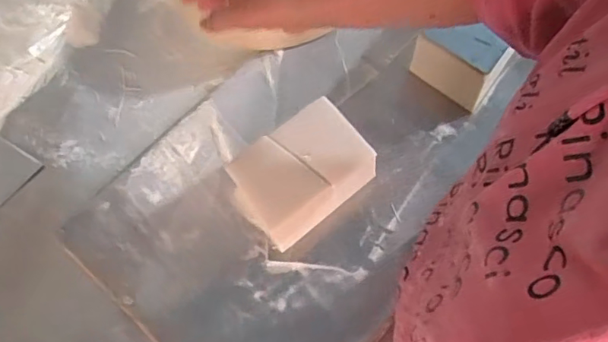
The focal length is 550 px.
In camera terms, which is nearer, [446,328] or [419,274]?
[446,328]

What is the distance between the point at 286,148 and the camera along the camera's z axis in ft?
1.97

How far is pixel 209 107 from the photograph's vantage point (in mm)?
715

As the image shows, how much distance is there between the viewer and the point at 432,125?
68.4 centimetres

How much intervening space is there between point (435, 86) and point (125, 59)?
438mm

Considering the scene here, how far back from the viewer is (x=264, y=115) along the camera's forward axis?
2.346 ft

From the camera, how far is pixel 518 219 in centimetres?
29.4

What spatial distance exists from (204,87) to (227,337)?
34.9cm

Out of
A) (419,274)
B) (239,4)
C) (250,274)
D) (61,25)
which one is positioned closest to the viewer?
(419,274)

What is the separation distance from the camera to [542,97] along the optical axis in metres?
0.32

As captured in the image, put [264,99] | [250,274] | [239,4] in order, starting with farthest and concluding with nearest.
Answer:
[264,99]
[250,274]
[239,4]

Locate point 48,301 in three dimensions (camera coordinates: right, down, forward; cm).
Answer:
(-28.6, 14.6, 61.1)

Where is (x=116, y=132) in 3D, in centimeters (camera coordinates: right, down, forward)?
(-25.1, -5.1, 73.3)

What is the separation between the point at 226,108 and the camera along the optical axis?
2.343ft

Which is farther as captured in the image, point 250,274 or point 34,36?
point 34,36

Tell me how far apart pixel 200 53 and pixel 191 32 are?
0.05m

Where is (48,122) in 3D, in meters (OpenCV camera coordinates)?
(-0.346, -0.065, 0.739)

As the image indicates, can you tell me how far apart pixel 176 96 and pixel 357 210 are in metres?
0.30

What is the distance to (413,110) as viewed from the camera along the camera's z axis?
2.282 ft

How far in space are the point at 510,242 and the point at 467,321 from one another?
0.05 metres

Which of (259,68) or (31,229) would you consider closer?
(31,229)

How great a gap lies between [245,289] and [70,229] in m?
0.23

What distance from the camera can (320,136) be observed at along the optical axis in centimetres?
60.8
